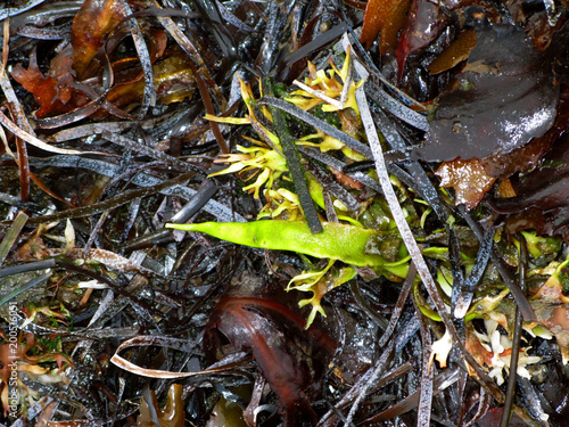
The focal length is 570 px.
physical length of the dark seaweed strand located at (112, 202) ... 7 cm
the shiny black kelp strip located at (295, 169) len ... 5 cm
